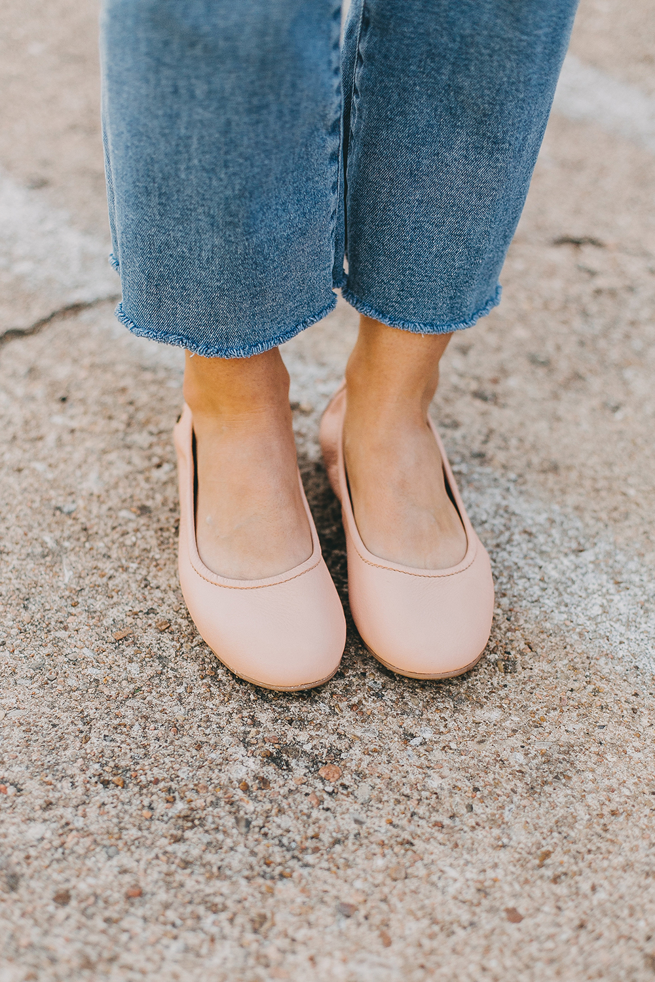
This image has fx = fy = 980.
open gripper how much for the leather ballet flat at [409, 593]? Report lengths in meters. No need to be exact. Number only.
0.09
